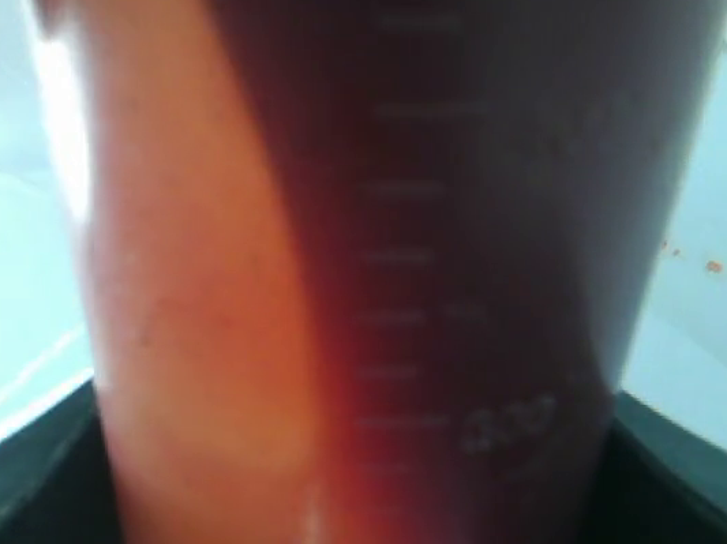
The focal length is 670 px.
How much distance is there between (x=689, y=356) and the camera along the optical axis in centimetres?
41.0

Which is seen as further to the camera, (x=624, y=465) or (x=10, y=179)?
(x=10, y=179)

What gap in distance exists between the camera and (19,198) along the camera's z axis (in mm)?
489

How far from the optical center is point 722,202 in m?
0.42

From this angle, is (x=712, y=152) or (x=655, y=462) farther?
(x=712, y=152)

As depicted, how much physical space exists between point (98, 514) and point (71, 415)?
0.045 ft

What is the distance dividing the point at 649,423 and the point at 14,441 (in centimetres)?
7.9

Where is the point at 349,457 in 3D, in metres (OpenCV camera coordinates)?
(-0.001, 0.019, 0.071)

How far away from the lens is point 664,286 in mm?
422

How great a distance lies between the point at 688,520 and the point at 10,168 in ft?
1.74

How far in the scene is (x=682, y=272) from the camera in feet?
1.38

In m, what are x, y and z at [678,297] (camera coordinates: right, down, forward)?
(0.189, 0.015, 0.418)

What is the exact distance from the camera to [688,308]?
415mm

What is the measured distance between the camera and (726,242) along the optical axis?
16.35 inches

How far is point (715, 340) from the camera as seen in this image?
40.7 centimetres

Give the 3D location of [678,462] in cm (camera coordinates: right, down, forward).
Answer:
(3.5, 2.1, 7.9)

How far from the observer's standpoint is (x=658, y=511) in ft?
0.26

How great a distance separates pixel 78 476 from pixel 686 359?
39.8 centimetres
